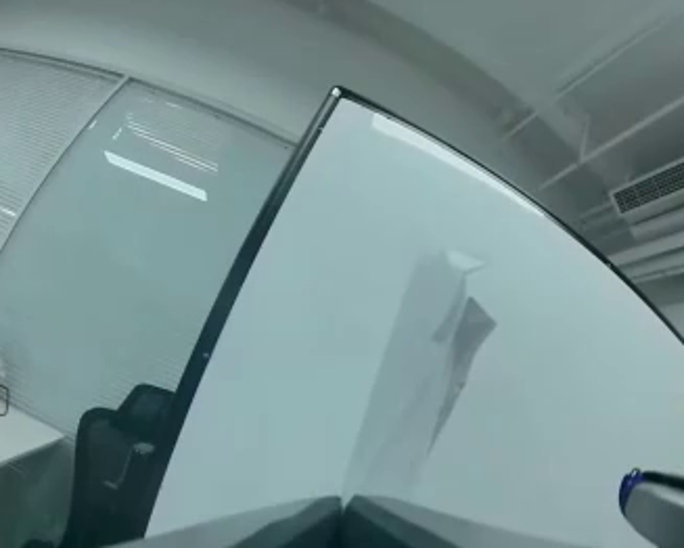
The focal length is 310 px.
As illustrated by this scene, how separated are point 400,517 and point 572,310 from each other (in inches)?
21.55

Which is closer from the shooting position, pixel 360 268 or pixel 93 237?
pixel 360 268

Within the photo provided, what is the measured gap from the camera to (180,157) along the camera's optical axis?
1310 mm

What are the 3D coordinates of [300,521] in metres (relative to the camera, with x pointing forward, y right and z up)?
(0.076, -0.013, -0.074)

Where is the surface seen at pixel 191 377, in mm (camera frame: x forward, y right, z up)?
(290, -155, -101)

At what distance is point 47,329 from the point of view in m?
0.915

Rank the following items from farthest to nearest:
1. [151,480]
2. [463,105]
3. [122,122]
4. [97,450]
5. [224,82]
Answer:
[463,105]
[224,82]
[122,122]
[97,450]
[151,480]

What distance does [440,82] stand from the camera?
6.709 feet

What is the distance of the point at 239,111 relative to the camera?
1456 millimetres

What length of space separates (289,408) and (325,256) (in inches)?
7.14

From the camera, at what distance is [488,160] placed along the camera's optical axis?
1.983m

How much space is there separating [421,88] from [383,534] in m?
2.335

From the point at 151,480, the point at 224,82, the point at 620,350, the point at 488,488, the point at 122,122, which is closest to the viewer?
the point at 151,480

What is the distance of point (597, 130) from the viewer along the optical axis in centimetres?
173.6

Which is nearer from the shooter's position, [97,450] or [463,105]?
[97,450]

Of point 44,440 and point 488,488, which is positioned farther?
point 44,440

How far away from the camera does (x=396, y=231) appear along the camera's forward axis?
1.379 ft

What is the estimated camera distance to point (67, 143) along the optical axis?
3.785 ft

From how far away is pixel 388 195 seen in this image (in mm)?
438

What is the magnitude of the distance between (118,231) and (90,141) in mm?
505

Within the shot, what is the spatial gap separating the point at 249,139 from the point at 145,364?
1.103 meters

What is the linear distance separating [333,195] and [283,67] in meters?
1.633

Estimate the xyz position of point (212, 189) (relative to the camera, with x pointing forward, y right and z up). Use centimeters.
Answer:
(131.6, -54.9, 37.8)
